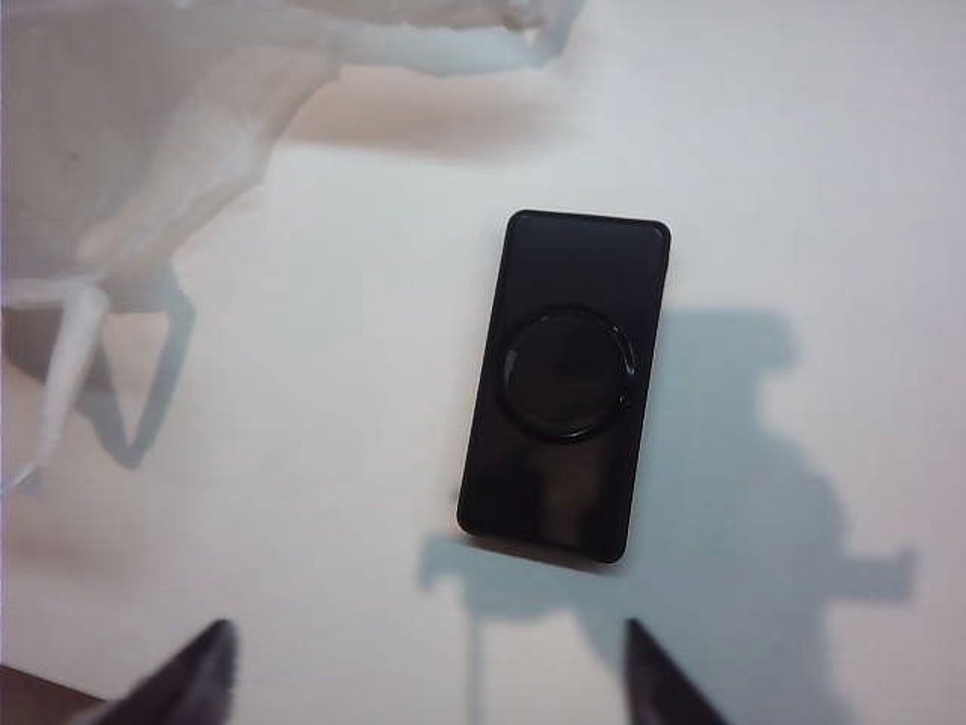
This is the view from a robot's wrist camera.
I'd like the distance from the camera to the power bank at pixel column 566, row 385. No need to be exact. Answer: 28 cm
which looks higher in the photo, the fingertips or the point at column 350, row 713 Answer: the fingertips
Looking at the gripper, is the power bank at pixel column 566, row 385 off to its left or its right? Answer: right
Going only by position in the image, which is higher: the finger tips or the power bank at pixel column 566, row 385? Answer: the power bank at pixel column 566, row 385
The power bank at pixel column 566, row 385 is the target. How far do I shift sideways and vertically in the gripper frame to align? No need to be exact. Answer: right: 4 cm, down: 7 cm
